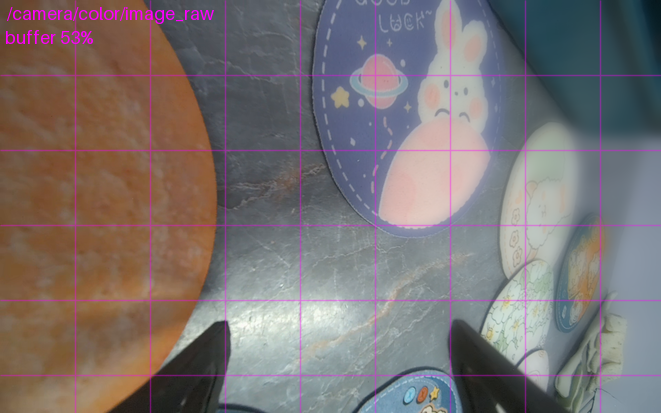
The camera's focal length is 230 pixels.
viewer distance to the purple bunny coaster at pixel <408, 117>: 15 cm
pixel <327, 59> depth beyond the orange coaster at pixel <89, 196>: 4 cm
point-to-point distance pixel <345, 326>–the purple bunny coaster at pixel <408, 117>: 13 cm
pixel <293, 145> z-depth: 12 cm
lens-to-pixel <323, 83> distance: 12 cm
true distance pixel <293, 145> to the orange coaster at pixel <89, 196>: 8 cm
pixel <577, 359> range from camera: 39 cm
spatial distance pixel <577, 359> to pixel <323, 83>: 58 cm
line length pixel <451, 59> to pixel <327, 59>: 10 cm
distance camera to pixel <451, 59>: 16 cm
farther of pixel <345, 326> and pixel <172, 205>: pixel <345, 326>
